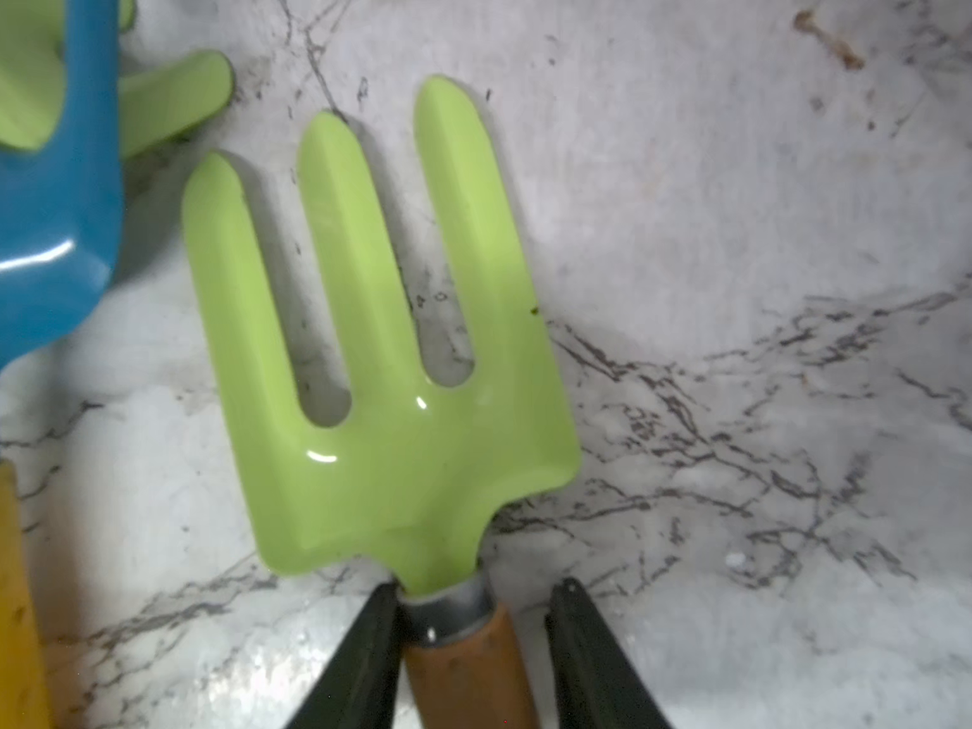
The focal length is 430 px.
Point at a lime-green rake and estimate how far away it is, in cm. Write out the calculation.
Position in the image: (389, 486)
Opposite edges: (315, 118), (459, 645)
Size in the image = √((459 - 315)² + (645 - 118)²) = 546 px
Real size ≈ 9.9 cm
Distance from the camera = focal length · real size / size in the image = 430 · 9.9 / 546 = 7.8 cm
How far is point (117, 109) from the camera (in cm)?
7.6
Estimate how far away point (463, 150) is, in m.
0.087
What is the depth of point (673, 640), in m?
0.095
